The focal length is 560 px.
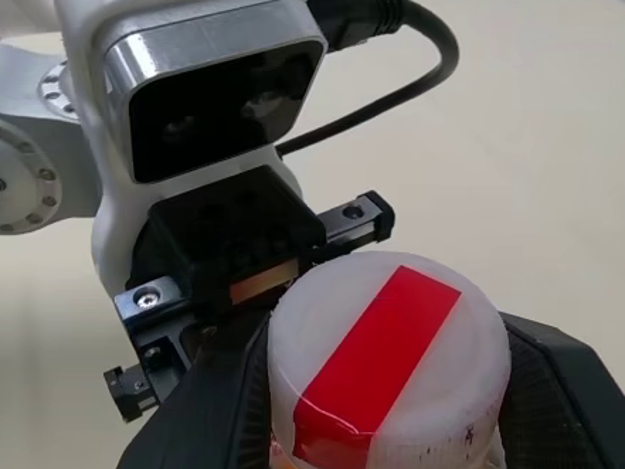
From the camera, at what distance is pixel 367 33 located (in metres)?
0.148

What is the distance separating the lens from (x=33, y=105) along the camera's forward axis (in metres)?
0.198

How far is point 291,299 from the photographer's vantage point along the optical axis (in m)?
0.095

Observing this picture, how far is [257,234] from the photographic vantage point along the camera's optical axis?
0.473 feet

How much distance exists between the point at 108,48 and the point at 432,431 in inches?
3.46

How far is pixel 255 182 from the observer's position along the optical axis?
158 mm

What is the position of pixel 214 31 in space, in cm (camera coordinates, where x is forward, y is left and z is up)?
(10.7, 1.8, 3.8)

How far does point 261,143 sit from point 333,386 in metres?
0.082

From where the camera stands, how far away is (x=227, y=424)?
0.066 m

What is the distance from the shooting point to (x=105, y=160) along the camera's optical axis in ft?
0.466

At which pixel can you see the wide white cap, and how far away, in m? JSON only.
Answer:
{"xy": [387, 346], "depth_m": 0.085}

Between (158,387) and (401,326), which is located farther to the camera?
(158,387)

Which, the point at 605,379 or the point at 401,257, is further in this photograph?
the point at 401,257

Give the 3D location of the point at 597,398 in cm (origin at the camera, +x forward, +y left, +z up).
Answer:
(6.6, -3.5, -2.0)

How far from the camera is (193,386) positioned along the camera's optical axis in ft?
0.242

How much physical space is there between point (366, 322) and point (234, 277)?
56mm

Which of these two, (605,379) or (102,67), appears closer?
(605,379)

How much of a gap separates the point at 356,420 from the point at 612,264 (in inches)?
12.98
